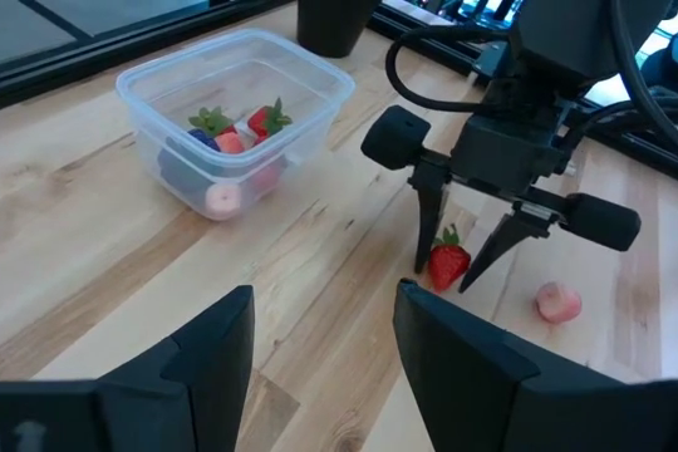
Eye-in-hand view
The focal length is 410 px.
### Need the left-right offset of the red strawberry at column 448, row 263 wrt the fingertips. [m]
Best guess: 0.12 m right.

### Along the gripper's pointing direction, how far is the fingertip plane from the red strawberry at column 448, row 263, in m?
Roughly 0.19 m.

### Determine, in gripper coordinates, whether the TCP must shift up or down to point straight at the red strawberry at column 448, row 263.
Move down.

